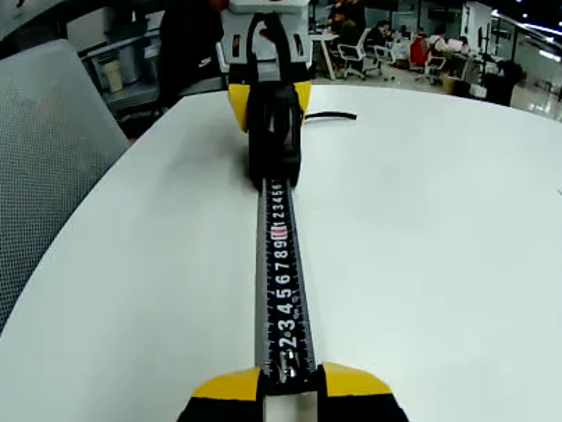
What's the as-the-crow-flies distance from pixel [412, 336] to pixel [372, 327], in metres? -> About 0.023 metres.
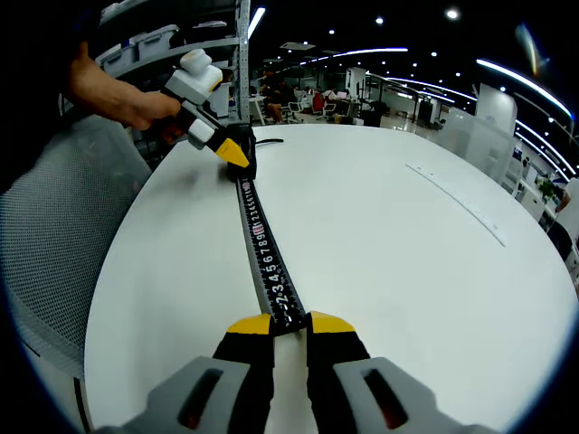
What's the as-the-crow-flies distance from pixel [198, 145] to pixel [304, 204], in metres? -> About 0.176 metres.
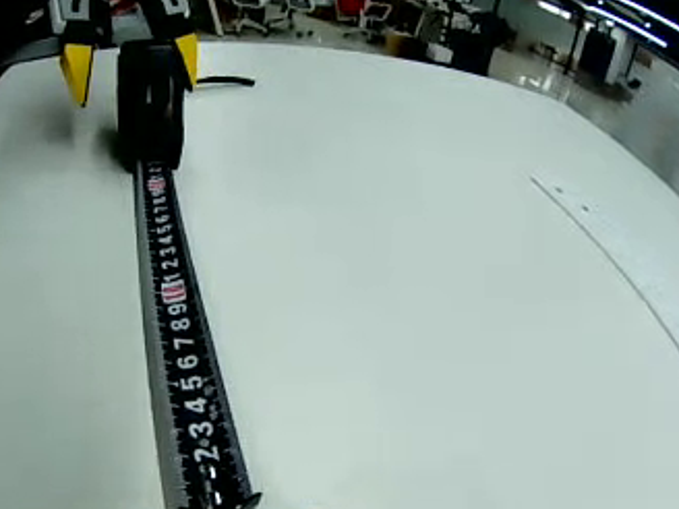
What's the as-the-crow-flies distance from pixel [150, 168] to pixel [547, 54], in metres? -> About 6.242 metres.
